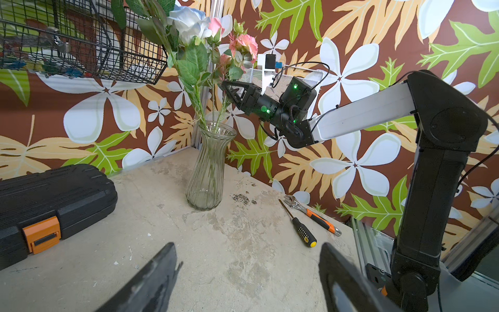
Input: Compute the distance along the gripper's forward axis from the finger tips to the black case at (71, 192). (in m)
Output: 0.203 meters
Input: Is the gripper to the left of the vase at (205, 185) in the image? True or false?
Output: False
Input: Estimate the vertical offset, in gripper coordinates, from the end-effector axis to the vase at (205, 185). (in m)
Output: 0.188 meters down
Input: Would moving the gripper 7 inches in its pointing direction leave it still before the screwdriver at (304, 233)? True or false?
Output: True
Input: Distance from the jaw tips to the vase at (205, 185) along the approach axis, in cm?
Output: 31.1 centimeters
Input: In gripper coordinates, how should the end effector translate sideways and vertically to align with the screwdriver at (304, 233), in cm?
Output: 15.4 centimeters right and 31.2 centimeters down
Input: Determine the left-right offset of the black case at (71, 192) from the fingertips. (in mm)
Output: 336 millimeters left
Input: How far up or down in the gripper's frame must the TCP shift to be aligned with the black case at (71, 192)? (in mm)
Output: 122 millimeters down
